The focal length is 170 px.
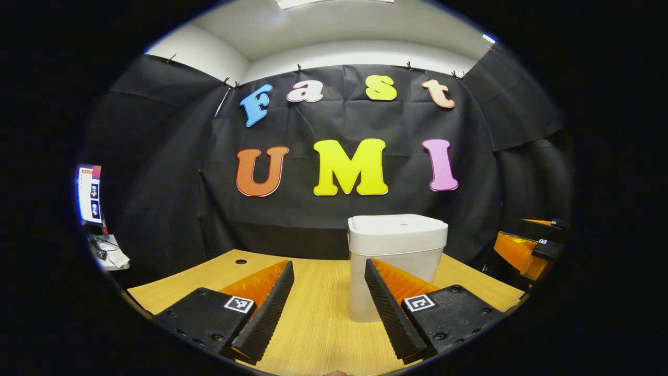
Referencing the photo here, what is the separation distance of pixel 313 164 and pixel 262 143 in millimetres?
304

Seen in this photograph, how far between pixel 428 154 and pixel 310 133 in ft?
1.87

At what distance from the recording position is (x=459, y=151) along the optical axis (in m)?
0.62

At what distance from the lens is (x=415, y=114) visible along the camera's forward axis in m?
0.69

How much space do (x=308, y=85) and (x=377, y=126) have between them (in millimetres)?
489

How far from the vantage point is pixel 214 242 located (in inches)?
26.10

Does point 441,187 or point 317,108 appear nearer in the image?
point 441,187

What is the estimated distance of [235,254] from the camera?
23.88 inches

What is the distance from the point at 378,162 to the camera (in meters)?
0.70

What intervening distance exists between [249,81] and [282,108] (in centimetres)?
46.8

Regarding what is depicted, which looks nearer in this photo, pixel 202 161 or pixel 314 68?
pixel 202 161

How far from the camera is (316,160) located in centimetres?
73.5

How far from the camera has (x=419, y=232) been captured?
21.7 cm

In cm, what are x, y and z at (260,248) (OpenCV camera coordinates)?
(-33.3, 30.5, 68.4)

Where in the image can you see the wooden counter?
(318, 324)

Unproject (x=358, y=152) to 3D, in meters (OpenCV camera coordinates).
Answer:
(0.116, -0.191, 0.711)

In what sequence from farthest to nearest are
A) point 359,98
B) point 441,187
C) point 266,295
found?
point 359,98, point 441,187, point 266,295

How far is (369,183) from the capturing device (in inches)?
27.06
